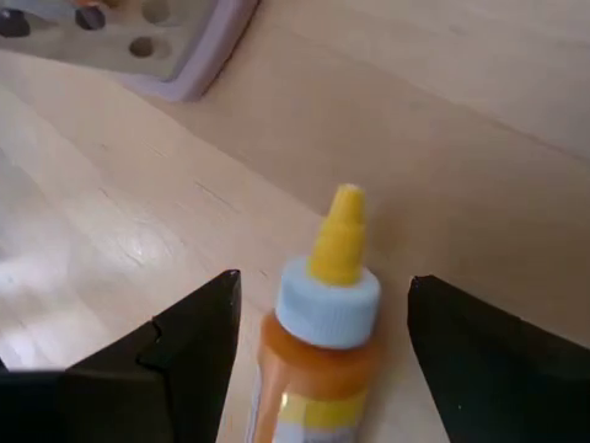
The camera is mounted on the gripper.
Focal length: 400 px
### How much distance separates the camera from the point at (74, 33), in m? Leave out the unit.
0.111

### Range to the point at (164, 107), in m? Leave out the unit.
0.164

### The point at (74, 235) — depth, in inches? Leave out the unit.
9.4

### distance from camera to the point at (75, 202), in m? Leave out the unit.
0.228

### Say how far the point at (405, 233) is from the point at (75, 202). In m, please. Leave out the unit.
0.195

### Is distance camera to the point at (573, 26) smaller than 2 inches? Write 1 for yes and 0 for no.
0

